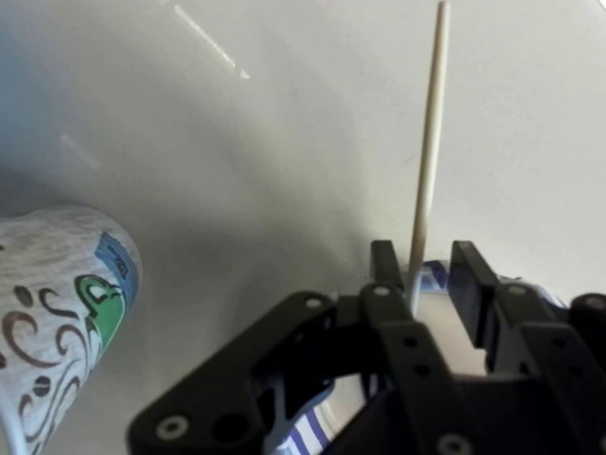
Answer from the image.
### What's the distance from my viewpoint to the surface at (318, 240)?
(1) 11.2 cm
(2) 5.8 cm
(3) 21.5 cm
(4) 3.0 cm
3

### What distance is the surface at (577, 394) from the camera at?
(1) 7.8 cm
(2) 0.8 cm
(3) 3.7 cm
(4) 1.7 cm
1

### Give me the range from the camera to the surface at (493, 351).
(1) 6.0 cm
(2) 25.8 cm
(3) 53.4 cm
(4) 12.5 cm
4

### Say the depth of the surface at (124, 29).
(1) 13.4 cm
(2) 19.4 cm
2

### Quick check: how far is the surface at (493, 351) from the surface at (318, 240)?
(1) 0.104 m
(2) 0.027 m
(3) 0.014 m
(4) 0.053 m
1

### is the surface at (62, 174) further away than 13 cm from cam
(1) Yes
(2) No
1

